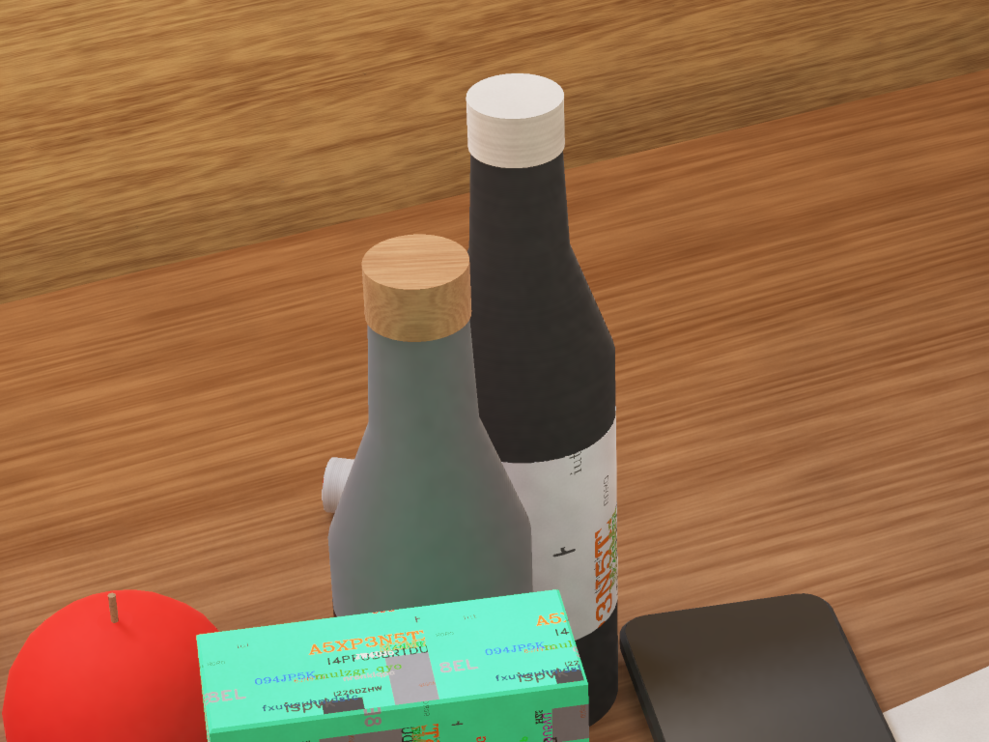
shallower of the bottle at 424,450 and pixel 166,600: bottle at 424,450
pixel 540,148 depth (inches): 35.4
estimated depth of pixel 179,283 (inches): 49.8
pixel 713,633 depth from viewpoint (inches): 40.8
